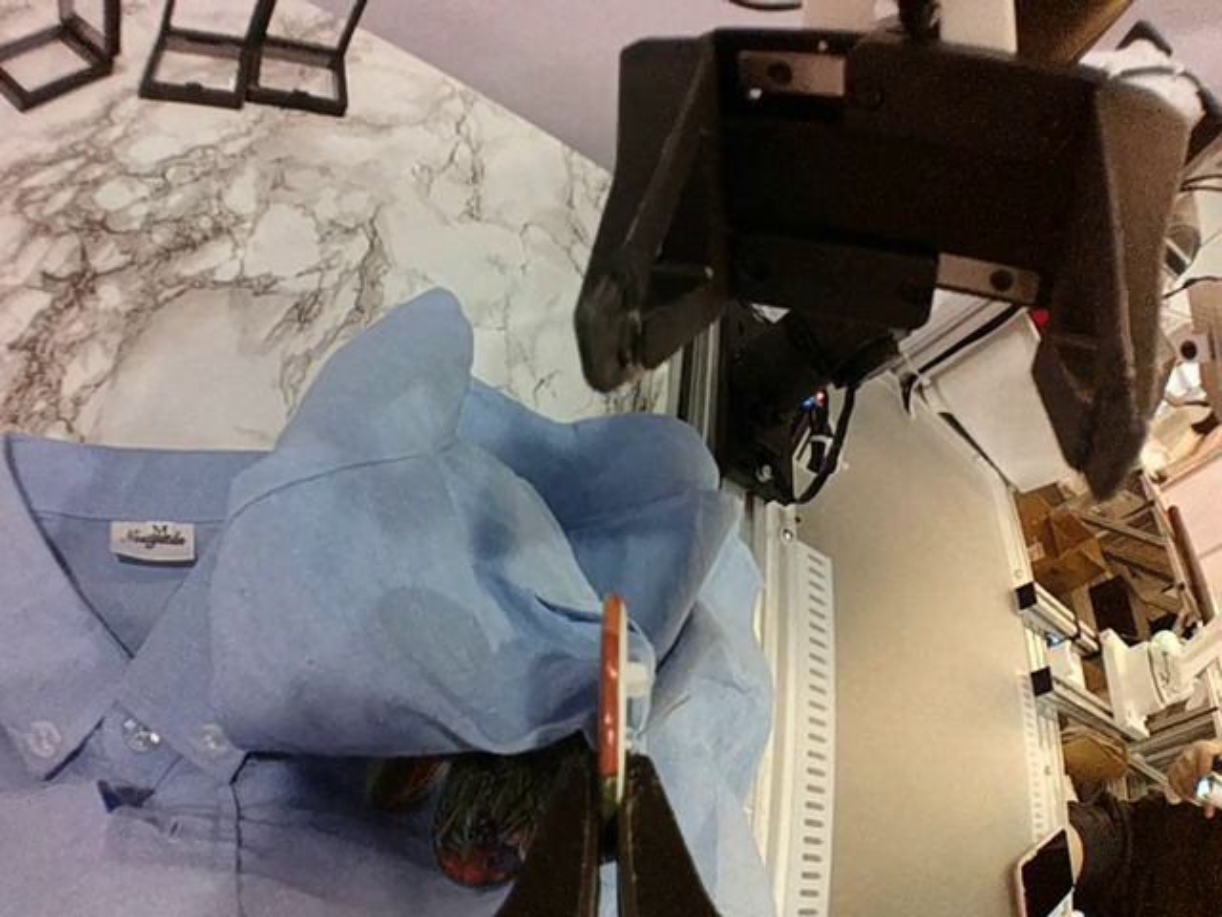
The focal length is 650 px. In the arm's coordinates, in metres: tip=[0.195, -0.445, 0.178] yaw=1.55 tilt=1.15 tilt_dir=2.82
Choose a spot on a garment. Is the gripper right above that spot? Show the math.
Garment: at (401, 574)
Where the gripper would land: (392, 809)
Error right in the picture ≈ -0.031 m
Error up in the picture ≈ 0.038 m
Picture right, in the arm's axes = (cos(yaw), sin(yaw)) = (cos(1.55), sin(1.55)) = (0.021, 1.000)
Picture up, in the arm's axes = (-sin(yaw), cos(yaw)) = (-1.000, 0.021)
Move = error right × picture right + error up × picture up = -0.031 × (0.021, 1.000) + 0.038 × (-1.000, 0.021) = (-0.039, -0.030) m
New position = tip + move = (0.195, -0.445) + (-0.039, -0.030) = (0.156, -0.475) m
Length of the move = √((-0.039)² + (-0.030)²) = 0.049 m
Lined up (within 0.02 m)? 0.049 ≥ 0.02, so no
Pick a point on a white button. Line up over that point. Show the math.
White button: at (142, 740)
Where the gripper would land: (392, 809)
Error right in the picture ≈ -0.079 m
Error up in the picture ≈ 0.004 m
Picture right, in the arm's axes = (cos(yaw), sin(yaw)) = (cos(1.55), sin(1.55)) = (0.021, 1.000)
Picture up, in the arm's axes = (-sin(yaw), cos(yaw)) = (-1.000, 0.021)
Move = error right × picture right + error up × picture up = -0.079 × (0.021, 1.000) + 0.004 × (-1.000, 0.021) = (-0.006, -0.079) m
New position = tip + move = (0.195, -0.445) + (-0.006, -0.079) = (0.189, -0.524) m
Length of the move = √((-0.006)² + (-0.079)²) = 0.079 m
Lined up to begin with (within 0.02 m)? 0.079 ≥ 0.02, so no
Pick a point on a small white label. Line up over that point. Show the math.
Small white label: at (155, 543)
Where the gripper would land: (392, 809)
Error right in the picture ≈ -0.097 m
Error up in the picture ≈ 0.077 m
Picture right, in the arm's axes = (cos(yaw), sin(yaw)) = (cos(1.55), sin(1.55)) = (0.021, 1.000)
Picture up, in the arm's axes = (-sin(yaw), cos(yaw)) = (-1.000, 0.021)
Move = error right × picture right + error up × picture up = -0.097 × (0.021, 1.000) + 0.077 × (-1.000, 0.021) = (-0.079, -0.095) m
New position = tip + move = (0.195, -0.445) + (-0.079, -0.095) = (0.116, -0.540) m
Length of the move = √((-0.079)² + (-0.095)²) = 0.124 m
Lined up to begin with (within 0.02 m)? 0.124 ≥ 0.02, so no
